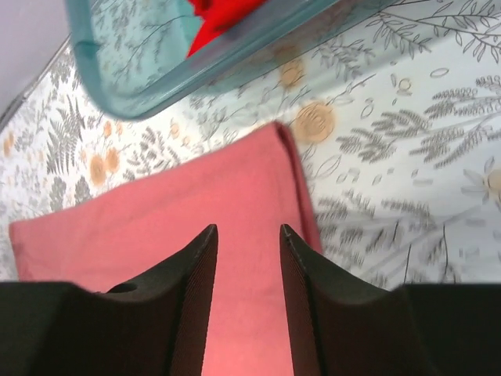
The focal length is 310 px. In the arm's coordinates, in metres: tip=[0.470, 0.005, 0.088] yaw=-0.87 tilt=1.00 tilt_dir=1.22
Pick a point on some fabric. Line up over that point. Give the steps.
Fabric: pixel (246, 188)
Going straight down, the gripper lands at: (314, 215)
Gap right in the picture ~ -0.057 m
Gap up in the picture ~ 0.016 m
Picture right, in the arm's axes = (cos(yaw), sin(yaw)) = (cos(-0.87), sin(-0.87)) = (0.645, -0.764)
Picture up, in the arm's axes = (-sin(yaw), cos(yaw)) = (0.764, 0.645)
Move = gap right * picture right + gap up * picture up = -0.057 * (0.645, -0.764) + 0.016 * (0.764, 0.645) = (-0.025, 0.054) m
Target = tip + move = (0.470, 0.005) + (-0.025, 0.054) = (0.445, 0.059) m
Distance to move = sqrt((-0.025)**2 + 0.054**2) = 0.060 m
Lined up already (within 0.02 m)? 0.060 >= 0.02, so no
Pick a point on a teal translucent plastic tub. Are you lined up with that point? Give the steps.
Teal translucent plastic tub: pixel (131, 43)
Going straight down, the gripper lands at: (314, 215)
Gap right in the picture ~ -0.212 m
Gap up in the picture ~ 0.166 m
Picture right, in the arm's axes = (cos(yaw), sin(yaw)) = (cos(-0.87), sin(-0.87)) = (0.645, -0.764)
Picture up, in the arm's axes = (-sin(yaw), cos(yaw)) = (0.764, 0.645)
Move = gap right * picture right + gap up * picture up = -0.212 * (0.645, -0.764) + 0.166 * (0.764, 0.645) = (-0.010, 0.269) m
Target = tip + move = (0.470, 0.005) + (-0.010, 0.269) = (0.460, 0.274) m
Distance to move = sqrt((-0.010)**2 + 0.269**2) = 0.269 m
Lined up (within 0.02 m)? 0.269 >= 0.02, so no
